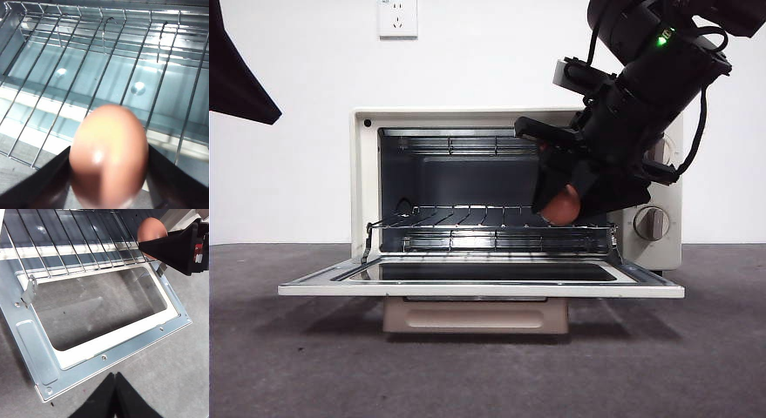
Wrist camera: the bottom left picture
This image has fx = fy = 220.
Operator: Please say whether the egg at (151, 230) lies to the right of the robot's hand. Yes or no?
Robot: Yes
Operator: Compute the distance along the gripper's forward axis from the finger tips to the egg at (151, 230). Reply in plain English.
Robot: In the pointing direction, the distance still to close between the jaws and the egg at (151, 230) is 9.9 inches.
